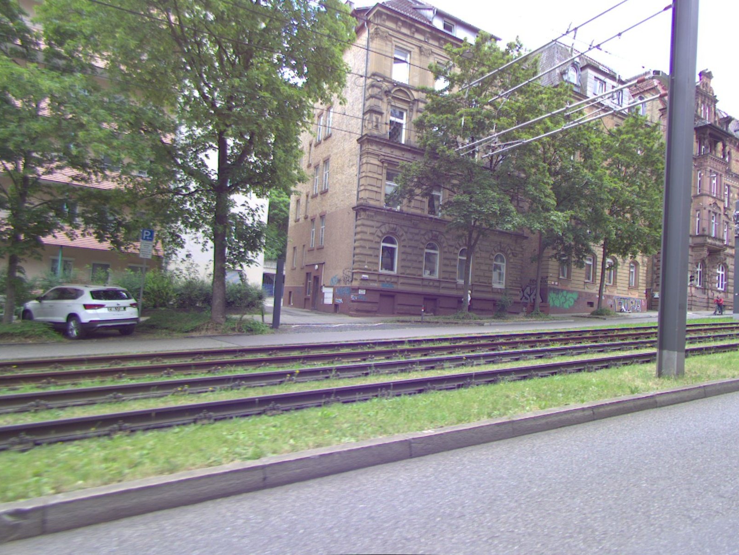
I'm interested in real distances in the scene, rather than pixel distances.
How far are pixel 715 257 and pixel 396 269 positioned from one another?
127 feet

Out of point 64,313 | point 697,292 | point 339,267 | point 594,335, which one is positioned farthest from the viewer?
point 697,292

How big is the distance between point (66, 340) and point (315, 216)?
19643mm

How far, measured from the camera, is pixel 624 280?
37.0m

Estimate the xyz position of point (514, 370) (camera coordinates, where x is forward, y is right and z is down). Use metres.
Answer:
(7.44, 2.41, 1.48)

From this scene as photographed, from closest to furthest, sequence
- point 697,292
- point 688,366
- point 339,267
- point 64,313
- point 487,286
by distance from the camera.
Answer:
point 688,366 → point 64,313 → point 339,267 → point 487,286 → point 697,292

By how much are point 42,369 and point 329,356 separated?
4807 mm

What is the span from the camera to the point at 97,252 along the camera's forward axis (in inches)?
919

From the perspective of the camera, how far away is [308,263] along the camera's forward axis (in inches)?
1254

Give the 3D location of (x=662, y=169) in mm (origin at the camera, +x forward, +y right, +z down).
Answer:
(7529, 4966, -1758)

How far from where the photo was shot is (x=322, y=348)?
10.3 meters

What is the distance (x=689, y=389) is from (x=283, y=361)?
648 centimetres

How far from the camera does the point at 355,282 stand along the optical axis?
25101mm

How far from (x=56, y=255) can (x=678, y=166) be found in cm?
2400

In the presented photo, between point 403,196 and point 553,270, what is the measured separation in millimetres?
13754

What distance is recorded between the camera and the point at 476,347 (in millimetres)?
10659

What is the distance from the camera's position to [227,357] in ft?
29.8

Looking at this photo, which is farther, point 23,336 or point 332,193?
point 332,193

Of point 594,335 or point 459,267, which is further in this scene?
point 459,267

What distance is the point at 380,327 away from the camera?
16.9m

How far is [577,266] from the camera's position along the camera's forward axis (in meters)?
34.1

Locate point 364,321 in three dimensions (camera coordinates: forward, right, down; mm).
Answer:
(20120, -218, 1861)
